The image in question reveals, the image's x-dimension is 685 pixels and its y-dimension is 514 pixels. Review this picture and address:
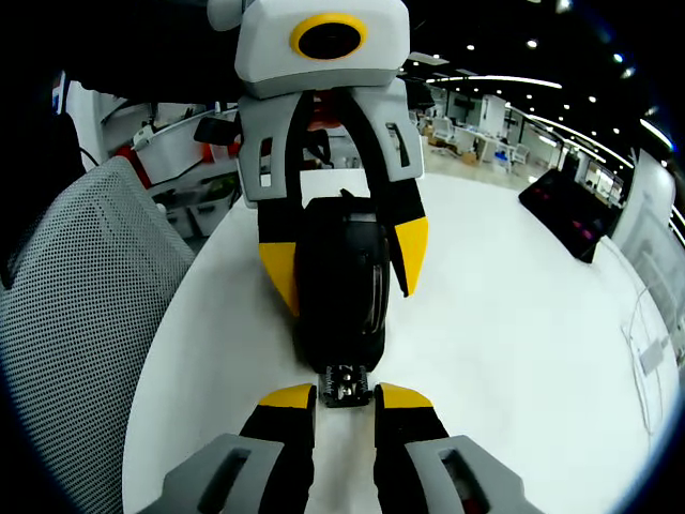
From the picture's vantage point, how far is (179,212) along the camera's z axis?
1.189 metres

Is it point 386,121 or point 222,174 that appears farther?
point 222,174

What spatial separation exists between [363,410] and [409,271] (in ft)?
0.286

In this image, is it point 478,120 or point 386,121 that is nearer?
point 386,121

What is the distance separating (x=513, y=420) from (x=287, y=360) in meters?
0.164

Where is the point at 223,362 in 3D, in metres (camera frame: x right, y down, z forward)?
(-0.085, 0.063, 0.133)

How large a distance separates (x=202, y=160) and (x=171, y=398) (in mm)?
1254

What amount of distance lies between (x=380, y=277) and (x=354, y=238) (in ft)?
0.070

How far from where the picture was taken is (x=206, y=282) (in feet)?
0.624

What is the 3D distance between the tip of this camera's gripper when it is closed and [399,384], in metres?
0.032

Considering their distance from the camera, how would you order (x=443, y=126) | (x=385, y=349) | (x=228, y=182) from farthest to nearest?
(x=443, y=126) > (x=228, y=182) > (x=385, y=349)

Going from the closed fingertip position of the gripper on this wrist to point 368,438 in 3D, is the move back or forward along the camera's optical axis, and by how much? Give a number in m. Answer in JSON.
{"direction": "back", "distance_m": 0.023}

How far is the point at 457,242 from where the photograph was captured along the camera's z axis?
244 millimetres

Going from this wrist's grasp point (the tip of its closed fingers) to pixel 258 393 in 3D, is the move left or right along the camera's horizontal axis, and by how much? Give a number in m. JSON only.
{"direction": "left", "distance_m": 0.058}

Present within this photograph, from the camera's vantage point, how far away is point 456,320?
16.3 cm

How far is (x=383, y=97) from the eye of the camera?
0.306 feet

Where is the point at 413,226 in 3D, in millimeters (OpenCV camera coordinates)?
(38, -25, 119)

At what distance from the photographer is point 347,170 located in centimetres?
46.1

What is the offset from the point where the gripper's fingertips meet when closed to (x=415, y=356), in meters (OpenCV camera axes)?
(0.044, -0.005, 0.017)

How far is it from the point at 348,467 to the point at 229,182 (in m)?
1.574

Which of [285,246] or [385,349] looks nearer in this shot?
[285,246]

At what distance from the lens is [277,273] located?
0.393 ft

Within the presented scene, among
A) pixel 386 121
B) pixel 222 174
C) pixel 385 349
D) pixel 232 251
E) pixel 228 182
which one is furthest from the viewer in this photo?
pixel 228 182

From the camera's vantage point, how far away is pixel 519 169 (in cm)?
319.9

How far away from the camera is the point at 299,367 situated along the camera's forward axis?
13.6cm

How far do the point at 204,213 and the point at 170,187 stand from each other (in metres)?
0.405

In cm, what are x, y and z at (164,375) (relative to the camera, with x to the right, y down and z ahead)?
(-13.5, 7.7, 11.6)
